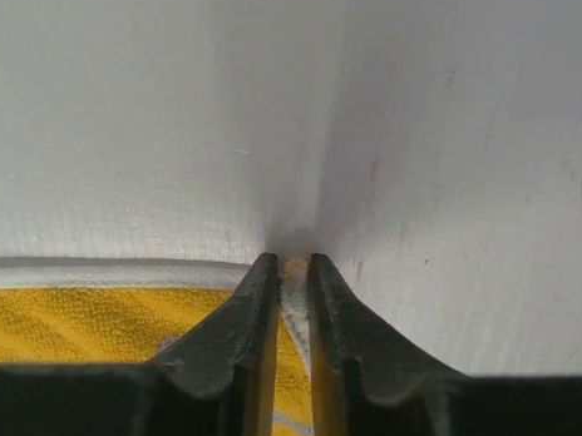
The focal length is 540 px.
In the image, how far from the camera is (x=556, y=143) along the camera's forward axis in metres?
0.134

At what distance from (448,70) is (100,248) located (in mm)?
102

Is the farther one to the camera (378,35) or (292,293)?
(292,293)

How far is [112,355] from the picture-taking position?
0.171 meters

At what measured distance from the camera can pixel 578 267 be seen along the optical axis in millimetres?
154

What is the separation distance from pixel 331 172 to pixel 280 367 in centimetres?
6.9

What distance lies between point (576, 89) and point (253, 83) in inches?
3.04

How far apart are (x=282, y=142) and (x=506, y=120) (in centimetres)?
5.5

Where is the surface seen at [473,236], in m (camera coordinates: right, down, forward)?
(0.050, 0.005, 0.148)

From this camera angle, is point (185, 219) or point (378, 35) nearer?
point (378, 35)

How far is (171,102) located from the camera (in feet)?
0.421

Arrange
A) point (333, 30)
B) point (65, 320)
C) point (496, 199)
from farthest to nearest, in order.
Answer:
point (65, 320) → point (496, 199) → point (333, 30)

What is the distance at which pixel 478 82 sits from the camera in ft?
0.414

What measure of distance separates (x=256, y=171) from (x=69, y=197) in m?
0.050

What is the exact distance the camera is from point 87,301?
0.160m

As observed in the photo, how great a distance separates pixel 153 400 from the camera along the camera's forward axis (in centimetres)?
3.3

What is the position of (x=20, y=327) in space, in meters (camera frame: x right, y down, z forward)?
(-0.082, 0.033, 0.165)

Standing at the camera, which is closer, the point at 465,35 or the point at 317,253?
the point at 465,35

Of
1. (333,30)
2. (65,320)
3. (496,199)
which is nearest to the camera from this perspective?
(333,30)

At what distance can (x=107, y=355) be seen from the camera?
0.171 m

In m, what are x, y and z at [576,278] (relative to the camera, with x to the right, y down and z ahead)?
(0.083, 0.018, 0.156)

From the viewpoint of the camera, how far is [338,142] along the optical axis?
0.134 meters

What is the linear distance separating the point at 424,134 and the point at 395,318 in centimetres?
5.9
